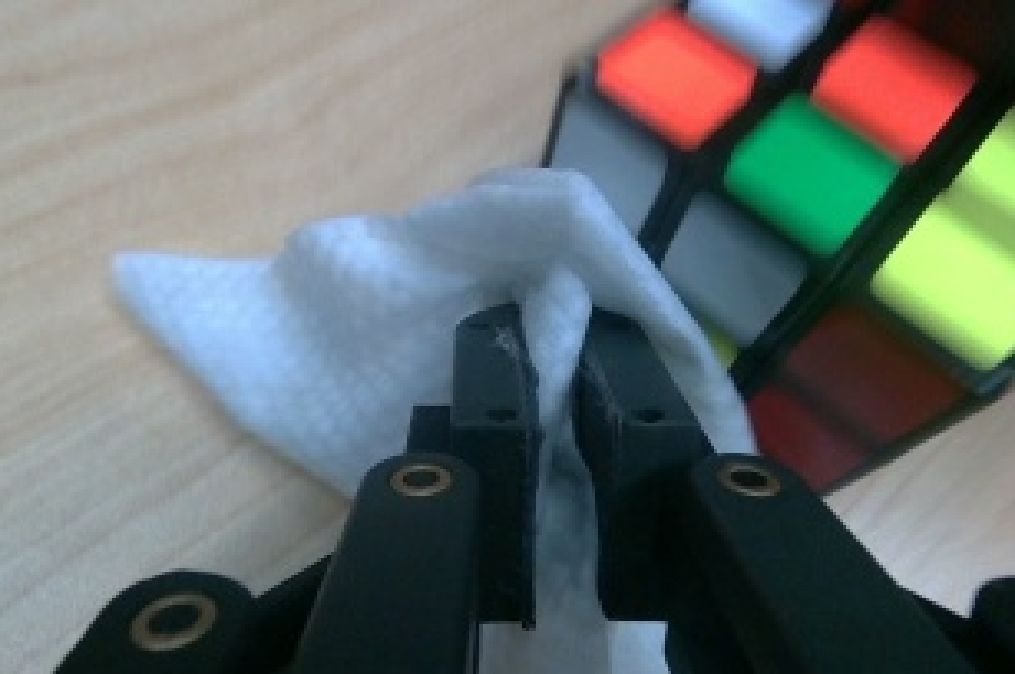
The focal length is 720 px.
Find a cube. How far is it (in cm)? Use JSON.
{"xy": [831, 196], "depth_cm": 7.5}
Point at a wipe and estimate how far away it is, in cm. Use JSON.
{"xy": [438, 318], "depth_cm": 9.7}
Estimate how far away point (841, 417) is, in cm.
8.6
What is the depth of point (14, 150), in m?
0.137
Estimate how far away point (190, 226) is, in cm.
13.3
